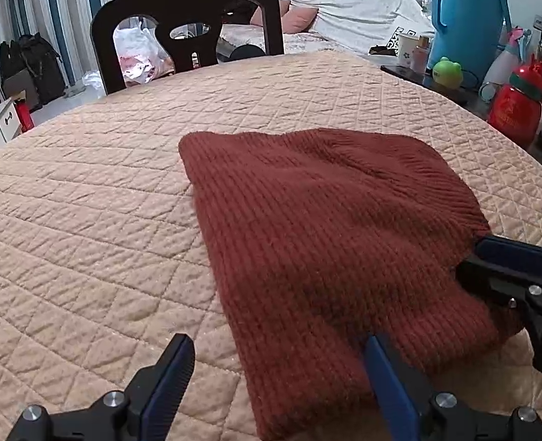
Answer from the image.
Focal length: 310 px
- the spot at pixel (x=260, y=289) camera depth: 11.6 centimeters.
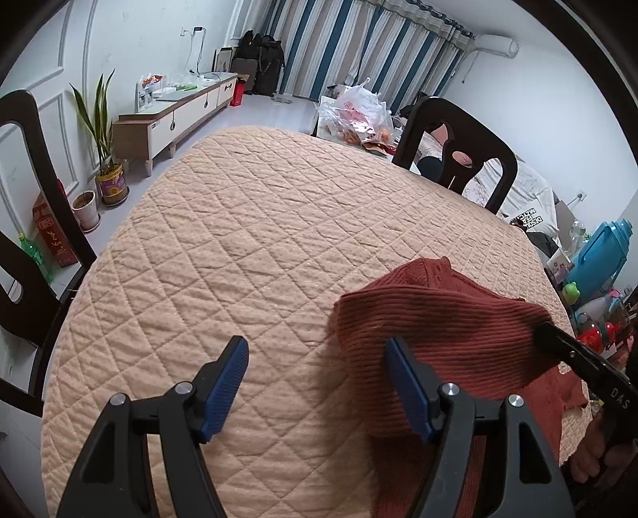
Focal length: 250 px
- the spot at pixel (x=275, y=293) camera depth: 18.3 centimeters.
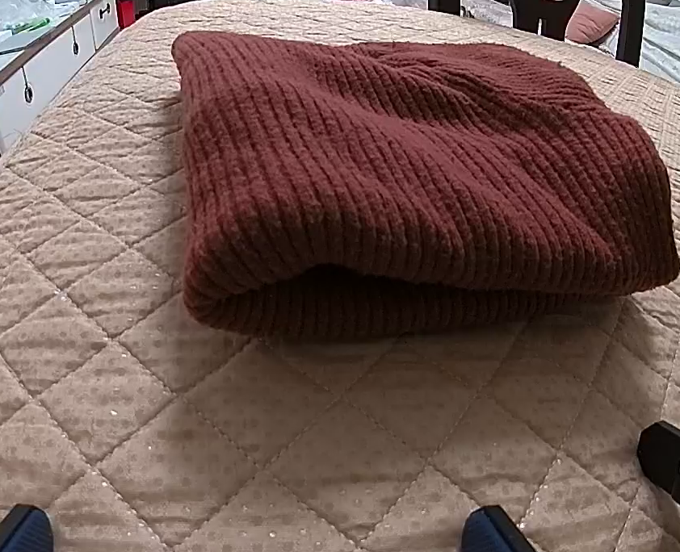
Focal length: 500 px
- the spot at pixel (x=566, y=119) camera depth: 16.4 centimeters.
